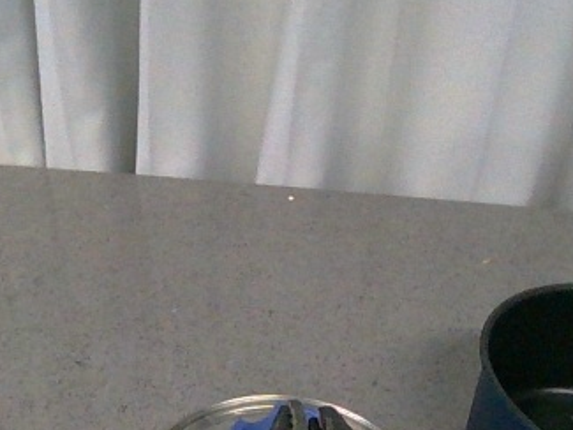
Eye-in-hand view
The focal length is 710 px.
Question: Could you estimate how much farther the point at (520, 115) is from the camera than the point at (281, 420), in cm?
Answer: Around 60.2 centimetres

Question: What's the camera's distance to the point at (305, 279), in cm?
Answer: Around 59.0 centimetres

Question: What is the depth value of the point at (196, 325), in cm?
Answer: Around 52.3 centimetres

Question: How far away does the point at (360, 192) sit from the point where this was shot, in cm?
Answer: Around 74.5 centimetres

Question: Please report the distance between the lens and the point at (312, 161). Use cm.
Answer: Around 73.4 centimetres

